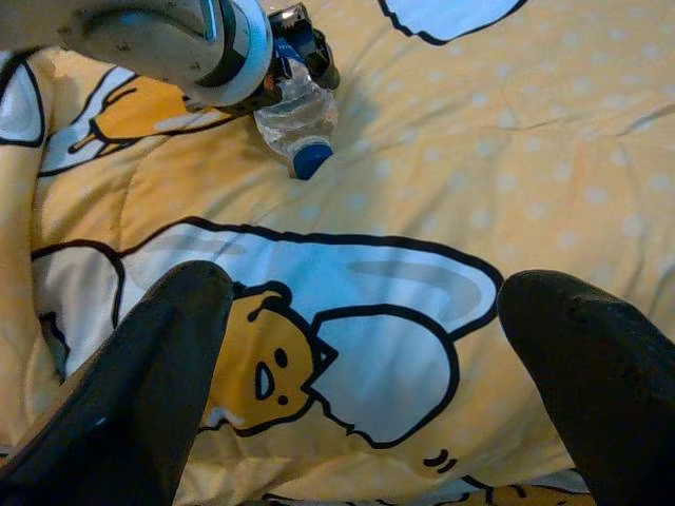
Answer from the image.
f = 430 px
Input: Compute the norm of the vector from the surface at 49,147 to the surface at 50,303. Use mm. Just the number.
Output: 138
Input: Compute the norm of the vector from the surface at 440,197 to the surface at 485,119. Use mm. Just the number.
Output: 63
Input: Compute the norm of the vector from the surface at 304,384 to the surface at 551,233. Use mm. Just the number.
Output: 159
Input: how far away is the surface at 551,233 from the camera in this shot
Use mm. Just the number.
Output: 227
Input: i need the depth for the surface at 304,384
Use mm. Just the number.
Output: 242
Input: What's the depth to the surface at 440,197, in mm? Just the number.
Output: 246
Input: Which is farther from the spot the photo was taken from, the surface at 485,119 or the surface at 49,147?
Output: surface at 49,147
